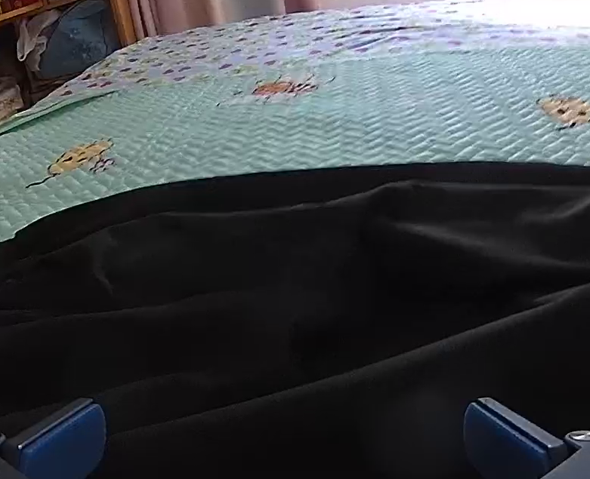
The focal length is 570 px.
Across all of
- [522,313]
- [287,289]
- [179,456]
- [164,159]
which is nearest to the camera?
[179,456]

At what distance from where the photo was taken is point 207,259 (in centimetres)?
31.9

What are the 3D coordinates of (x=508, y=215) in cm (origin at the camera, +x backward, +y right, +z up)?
(-32.3, 12.7, 1.5)

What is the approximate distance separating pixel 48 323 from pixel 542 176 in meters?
0.351

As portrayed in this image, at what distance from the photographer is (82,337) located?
0.889 feet

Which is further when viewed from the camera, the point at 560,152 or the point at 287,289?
the point at 560,152

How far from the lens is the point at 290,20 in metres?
1.506

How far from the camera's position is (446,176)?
410 mm

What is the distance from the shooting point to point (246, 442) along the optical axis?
0.200m

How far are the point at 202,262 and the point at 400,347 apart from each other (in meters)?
0.126

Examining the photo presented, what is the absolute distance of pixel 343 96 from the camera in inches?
28.51

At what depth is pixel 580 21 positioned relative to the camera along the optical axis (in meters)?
1.112

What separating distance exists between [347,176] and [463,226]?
0.437 feet

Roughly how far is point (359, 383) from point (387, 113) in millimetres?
464

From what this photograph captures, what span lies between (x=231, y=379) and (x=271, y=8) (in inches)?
90.50

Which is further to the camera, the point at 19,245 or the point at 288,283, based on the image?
the point at 19,245

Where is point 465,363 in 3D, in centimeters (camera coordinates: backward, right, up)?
(-21.8, 6.9, -5.0)

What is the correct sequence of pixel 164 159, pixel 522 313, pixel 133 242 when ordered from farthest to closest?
pixel 164 159, pixel 133 242, pixel 522 313

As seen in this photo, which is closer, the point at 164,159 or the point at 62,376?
the point at 62,376

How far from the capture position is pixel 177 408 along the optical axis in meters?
0.231

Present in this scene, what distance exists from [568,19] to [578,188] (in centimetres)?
102.8

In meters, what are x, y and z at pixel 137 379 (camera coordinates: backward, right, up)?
(-0.257, -0.075, -0.066)

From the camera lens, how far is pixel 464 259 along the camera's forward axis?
0.918 feet
